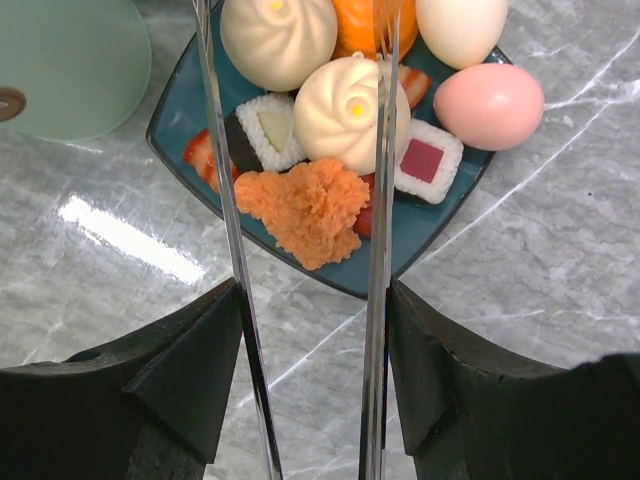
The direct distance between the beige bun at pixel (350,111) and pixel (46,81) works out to 13 centimetres.
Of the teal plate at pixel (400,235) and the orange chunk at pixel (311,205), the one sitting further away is the teal plate.
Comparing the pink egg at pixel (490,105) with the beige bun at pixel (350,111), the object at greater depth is the pink egg.
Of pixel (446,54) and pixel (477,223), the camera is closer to pixel (446,54).
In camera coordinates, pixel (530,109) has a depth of 21 centimetres.
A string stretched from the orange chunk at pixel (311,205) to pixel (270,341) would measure 12 centimetres.
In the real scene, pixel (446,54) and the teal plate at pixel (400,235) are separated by 11 centimetres, point to point.
